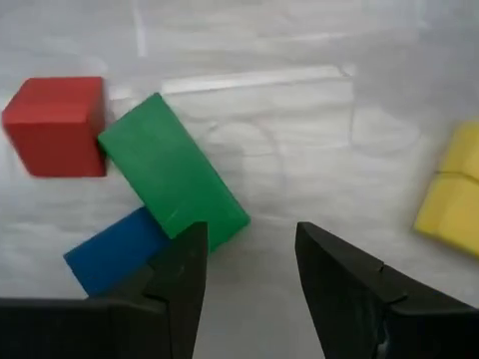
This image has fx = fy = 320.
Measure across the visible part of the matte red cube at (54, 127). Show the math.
Physical size ≈ 4.0 cm
Edge pixels: (54, 77), (54, 177)
Apparent size = 177 − 77 = 100 px
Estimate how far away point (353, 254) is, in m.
0.079
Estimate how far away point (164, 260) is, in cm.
7.6
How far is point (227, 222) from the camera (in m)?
0.118
